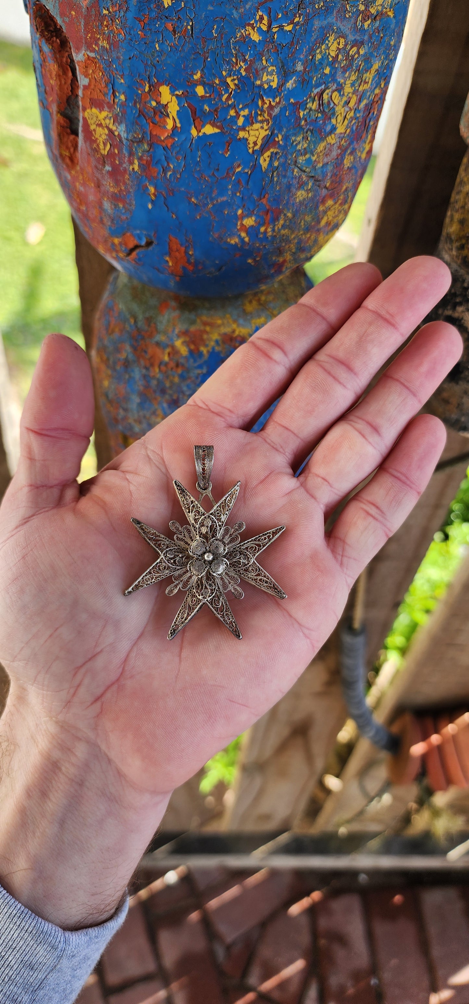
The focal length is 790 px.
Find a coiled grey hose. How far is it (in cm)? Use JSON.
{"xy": [358, 688], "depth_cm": 51.9}
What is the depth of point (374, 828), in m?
0.684
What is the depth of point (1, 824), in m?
0.336
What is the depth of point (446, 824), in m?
0.636
